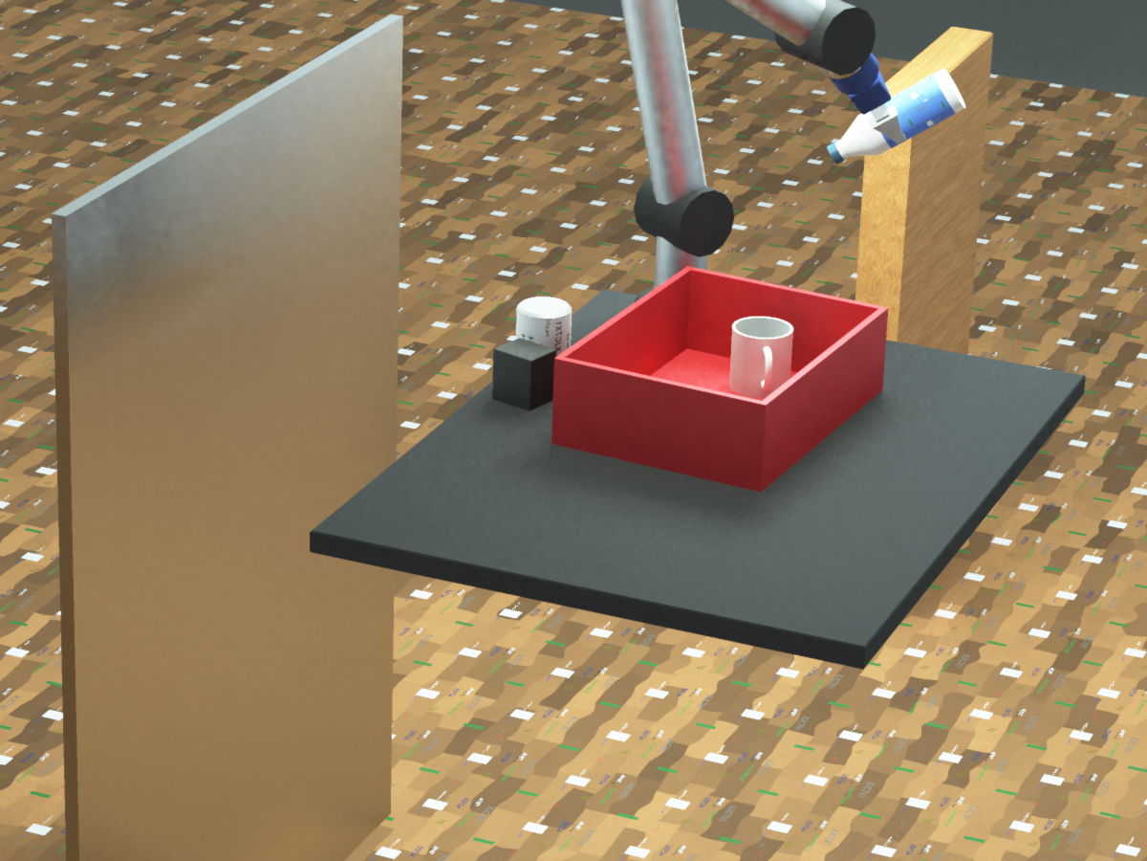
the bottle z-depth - 5.38 meters.
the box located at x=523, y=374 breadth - 0.08 meters.
